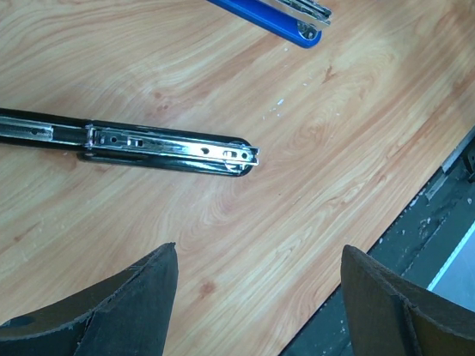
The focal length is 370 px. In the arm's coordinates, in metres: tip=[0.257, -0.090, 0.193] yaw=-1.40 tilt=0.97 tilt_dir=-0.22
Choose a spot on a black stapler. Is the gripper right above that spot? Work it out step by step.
Black stapler: pixel (167, 147)
Where the gripper would land: (148, 223)
Offset right in the image ≈ 0.008 m
Offset up in the image ≈ 0.062 m
Image right, in the arm's axes = (cos(yaw), sin(yaw)) = (cos(-1.40), sin(-1.40)) = (0.170, -0.985)
Image up, in the arm's axes = (-sin(yaw), cos(yaw)) = (0.985, 0.170)
Move = offset right * image right + offset up * image up = 0.008 * (0.170, -0.985) + 0.062 * (0.985, 0.170) = (0.062, 0.003) m
Target = tip + move = (0.257, -0.090) + (0.062, 0.003) = (0.319, -0.087) m
Distance to move = sqrt(0.062^2 + 0.003^2) = 0.062 m
Lined up (within 0.02 m)? 0.062 >= 0.02, so no
